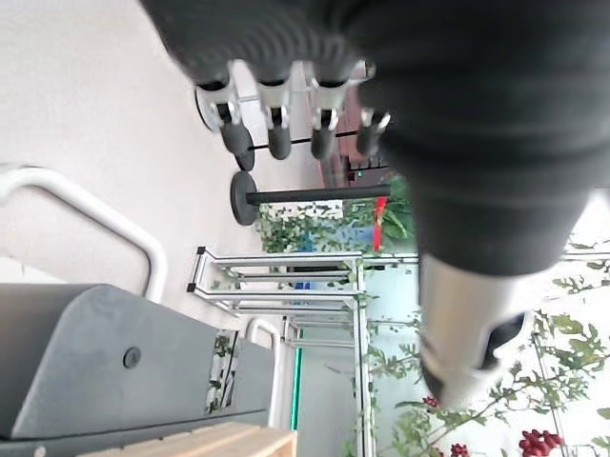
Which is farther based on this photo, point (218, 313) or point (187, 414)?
point (218, 313)

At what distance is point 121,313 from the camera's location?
30.3cm

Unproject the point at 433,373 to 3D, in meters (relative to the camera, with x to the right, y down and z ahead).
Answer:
(0.036, 0.038, 0.090)

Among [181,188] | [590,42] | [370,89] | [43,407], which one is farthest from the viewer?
[181,188]

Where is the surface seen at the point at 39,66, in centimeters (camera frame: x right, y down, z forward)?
(-61.4, -40.8, 66.6)

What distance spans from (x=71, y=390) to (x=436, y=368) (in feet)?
0.950

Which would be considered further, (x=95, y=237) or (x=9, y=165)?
(x=95, y=237)

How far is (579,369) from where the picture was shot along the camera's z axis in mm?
1031

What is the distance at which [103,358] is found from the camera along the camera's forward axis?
276 mm

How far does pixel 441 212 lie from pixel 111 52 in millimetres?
1180

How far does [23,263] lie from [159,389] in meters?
0.464

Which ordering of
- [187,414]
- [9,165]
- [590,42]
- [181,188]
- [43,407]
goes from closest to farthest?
[590,42], [43,407], [187,414], [9,165], [181,188]

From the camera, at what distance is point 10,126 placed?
1.959 ft

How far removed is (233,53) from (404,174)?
0.060 meters

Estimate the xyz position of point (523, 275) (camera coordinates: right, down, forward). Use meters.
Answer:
(0.045, 0.006, 0.064)

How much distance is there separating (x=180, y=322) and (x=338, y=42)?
407 mm

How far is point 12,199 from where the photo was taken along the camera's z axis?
57.6 cm

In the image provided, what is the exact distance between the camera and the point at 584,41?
0.139ft

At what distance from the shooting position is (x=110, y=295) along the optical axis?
0.956 feet

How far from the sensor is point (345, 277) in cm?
129.6

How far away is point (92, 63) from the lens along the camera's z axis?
81.9 centimetres

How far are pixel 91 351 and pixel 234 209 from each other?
1.464m

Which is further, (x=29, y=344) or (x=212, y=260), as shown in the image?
(x=212, y=260)
